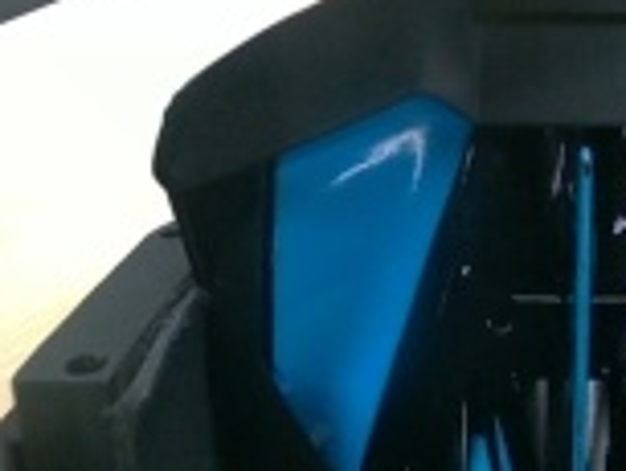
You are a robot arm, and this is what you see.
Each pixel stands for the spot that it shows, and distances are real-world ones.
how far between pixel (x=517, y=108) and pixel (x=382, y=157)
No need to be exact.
12 mm.

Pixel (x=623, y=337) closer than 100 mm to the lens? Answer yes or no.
Yes.

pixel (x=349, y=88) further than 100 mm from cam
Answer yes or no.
No.

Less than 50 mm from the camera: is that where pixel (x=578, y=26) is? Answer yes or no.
No.

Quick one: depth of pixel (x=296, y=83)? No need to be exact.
77 mm.

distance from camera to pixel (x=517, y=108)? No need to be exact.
72 mm.

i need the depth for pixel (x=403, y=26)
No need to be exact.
74 mm.

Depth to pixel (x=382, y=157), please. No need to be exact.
77 mm.

